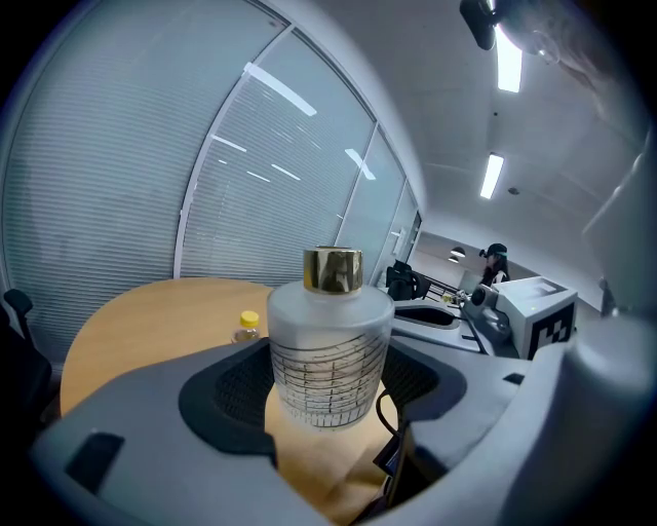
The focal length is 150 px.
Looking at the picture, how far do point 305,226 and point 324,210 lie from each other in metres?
0.214

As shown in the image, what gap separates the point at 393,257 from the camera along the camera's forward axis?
2710 mm

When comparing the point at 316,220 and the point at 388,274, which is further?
the point at 388,274

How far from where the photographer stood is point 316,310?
0.199ft

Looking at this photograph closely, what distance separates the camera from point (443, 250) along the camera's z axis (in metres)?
3.986

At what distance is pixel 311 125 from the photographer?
796 mm

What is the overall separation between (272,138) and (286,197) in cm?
35.3

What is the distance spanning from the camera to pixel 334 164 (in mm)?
1047

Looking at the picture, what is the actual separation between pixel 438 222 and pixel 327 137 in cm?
368.6

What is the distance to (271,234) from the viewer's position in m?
0.915

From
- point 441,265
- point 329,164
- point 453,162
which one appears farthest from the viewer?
point 441,265

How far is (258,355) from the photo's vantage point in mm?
65

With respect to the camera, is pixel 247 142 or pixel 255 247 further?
pixel 255 247

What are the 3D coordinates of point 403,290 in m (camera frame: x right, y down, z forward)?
(0.504, 0.178, 0.970)

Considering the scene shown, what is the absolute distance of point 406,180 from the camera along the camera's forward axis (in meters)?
2.056

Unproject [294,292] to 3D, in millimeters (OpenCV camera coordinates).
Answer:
(-16, 13, 71)

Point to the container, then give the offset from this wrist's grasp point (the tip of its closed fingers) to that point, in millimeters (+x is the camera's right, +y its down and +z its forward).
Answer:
[330,348], offset (-7, -21, -55)

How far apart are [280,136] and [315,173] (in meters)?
0.333
